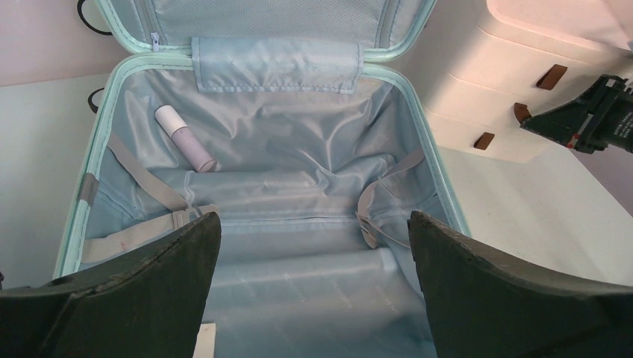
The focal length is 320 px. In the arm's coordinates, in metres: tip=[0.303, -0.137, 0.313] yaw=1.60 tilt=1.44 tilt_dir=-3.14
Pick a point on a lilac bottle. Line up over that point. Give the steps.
Lilac bottle: at (186, 139)
Spot straight below the gripper: (270, 318)
Offset right in the image: about -0.141 m
Offset up in the image: about 0.235 m
Image right, in the arm's axes = (cos(yaw), sin(yaw)) = (cos(1.60), sin(1.60)) = (-0.029, 1.000)
Image up, in the arm's axes = (-sin(yaw), cos(yaw)) = (-1.000, -0.029)
Move = offset right * image right + offset up * image up = -0.141 * (-0.029, 1.000) + 0.235 * (-1.000, -0.029) = (-0.231, -0.148) m
Goal = tip + move = (0.303, -0.137) + (-0.231, -0.148) = (0.072, -0.285) m
Length of the move = sqrt((-0.231)^2 + (-0.148)^2) = 0.274 m
Lined up already (within 0.02 m)? 0.274 >= 0.02, so no
